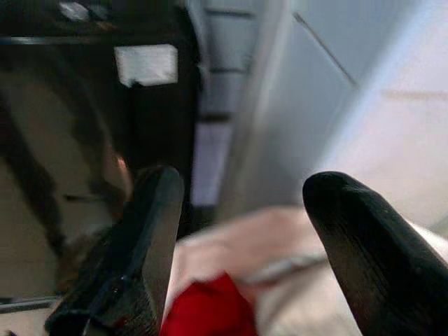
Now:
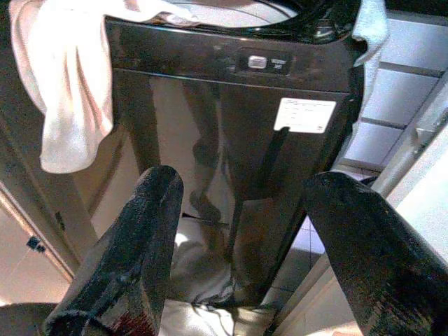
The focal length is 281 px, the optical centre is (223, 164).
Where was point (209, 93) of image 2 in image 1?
[41, 57]
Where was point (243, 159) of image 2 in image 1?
[110, 122]
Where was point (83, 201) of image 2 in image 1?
out of view
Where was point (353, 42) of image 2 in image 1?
out of view
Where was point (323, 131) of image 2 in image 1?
[176, 80]
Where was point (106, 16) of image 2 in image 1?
out of view
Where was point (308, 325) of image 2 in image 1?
hidden
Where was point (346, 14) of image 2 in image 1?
out of view
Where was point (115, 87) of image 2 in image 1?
out of view
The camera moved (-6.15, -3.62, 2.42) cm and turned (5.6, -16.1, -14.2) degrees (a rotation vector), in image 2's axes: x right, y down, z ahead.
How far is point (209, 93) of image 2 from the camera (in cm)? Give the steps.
Same point in image 1: (41, 57)
Lens distortion: small
With the camera's turn undone = (41, 57) rotated by (-5.6, 16.1, 14.2) degrees = (164, 71)
Shift in x = 164 − 209 = -45 px
Pixels from centre = 164 − 223 = -59 px
Depth = (focal length × move right − pixels from centre × move ahead) / shift = (281 × (-6.15) − (-59) × 2.42) / (-45) = (-1728.15 − (-142.78)) / (-45) = -1585.37 / (-45) = 35.2 cm
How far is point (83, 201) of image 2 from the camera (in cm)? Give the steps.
Same point in image 1: out of view, so can't triangulate
Depth by eye ≈ 54.9 cm
